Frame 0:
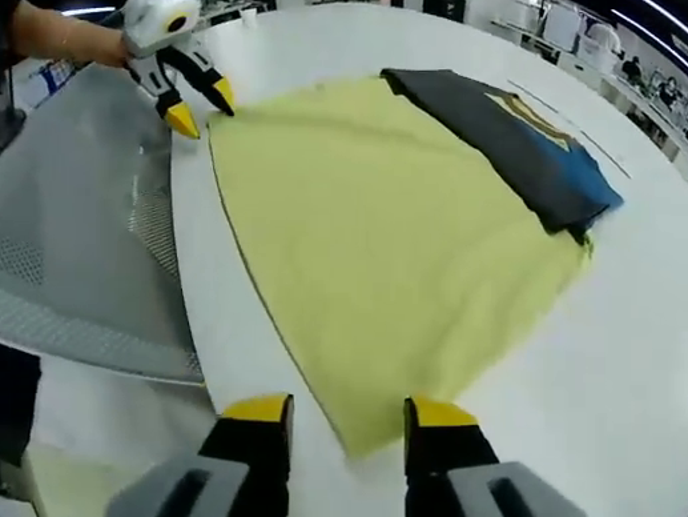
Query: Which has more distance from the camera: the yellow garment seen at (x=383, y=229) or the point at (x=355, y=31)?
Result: Farther: the point at (x=355, y=31)
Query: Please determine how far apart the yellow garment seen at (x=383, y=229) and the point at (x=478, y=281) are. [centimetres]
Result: Somewhere around 6.9 cm.
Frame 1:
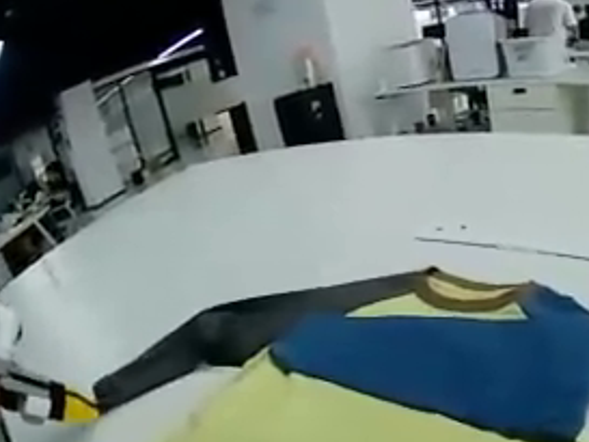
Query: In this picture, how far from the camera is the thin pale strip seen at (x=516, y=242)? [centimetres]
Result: The thin pale strip seen at (x=516, y=242) sits about 51.4 cm away.
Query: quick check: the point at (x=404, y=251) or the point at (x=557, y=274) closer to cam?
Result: the point at (x=557, y=274)
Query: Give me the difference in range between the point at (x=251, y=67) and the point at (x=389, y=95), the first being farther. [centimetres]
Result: The point at (x=251, y=67) is farther by 49.6 cm.
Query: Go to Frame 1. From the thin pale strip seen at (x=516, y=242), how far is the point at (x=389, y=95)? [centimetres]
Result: roughly 237.3 cm
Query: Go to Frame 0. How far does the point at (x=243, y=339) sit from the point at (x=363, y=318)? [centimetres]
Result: Close to 6.7 cm.
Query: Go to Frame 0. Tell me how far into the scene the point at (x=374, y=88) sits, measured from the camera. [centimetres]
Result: It's roughly 29.9 cm from the lens.
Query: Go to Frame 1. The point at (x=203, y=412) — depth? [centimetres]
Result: It's roughly 40.4 cm from the lens.
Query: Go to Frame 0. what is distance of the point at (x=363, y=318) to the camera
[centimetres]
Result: Roughly 14.8 cm from the viewpoint.
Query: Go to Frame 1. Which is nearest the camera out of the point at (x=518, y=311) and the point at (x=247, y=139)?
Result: That would be the point at (x=518, y=311).
